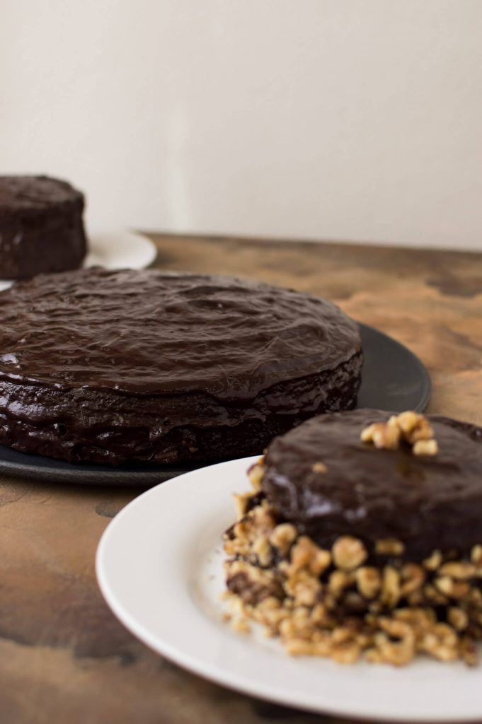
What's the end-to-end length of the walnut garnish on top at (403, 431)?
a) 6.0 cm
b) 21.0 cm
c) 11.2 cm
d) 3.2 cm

d

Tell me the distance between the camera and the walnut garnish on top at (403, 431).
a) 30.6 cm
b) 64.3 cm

b

